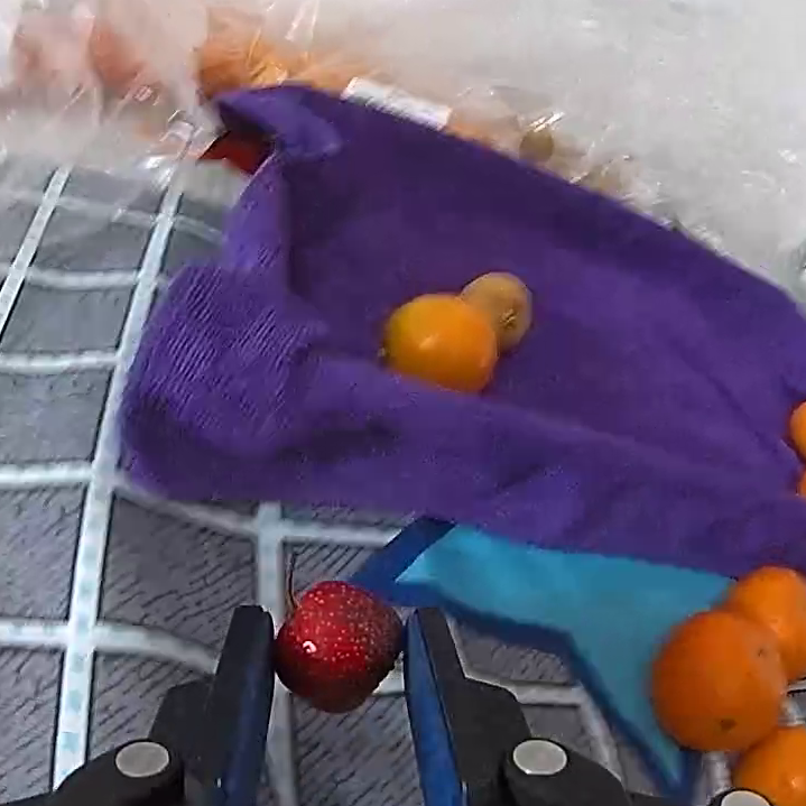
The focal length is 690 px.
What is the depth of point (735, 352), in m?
0.338
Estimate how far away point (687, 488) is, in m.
0.182
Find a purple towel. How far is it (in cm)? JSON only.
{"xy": [686, 400], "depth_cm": 27.5}
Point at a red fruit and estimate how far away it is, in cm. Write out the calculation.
Location: (337, 638)
Edges: (301, 697), (370, 593)
Span in pixels = sqrt((370 - 301)^2 + (697 - 593)^2) = 125 px
Actual span ≈ 2.1 cm
Distance from the camera = focal length * actual span / span in pixels = 690 * 2.1 / 125 = 11.6 cm
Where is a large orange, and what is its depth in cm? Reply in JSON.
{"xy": [718, 674], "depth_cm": 14.7}
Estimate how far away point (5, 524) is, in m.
0.139
